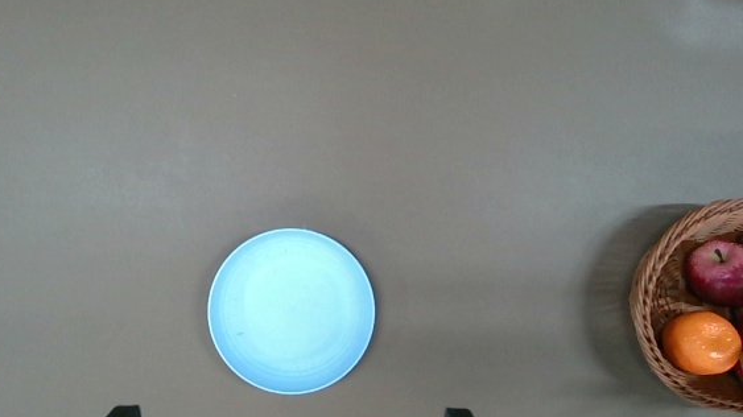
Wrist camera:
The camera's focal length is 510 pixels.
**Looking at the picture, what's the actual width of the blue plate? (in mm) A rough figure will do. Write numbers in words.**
two hundred two millimetres

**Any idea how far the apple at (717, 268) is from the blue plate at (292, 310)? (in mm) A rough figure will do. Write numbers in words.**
four hundred ninety millimetres

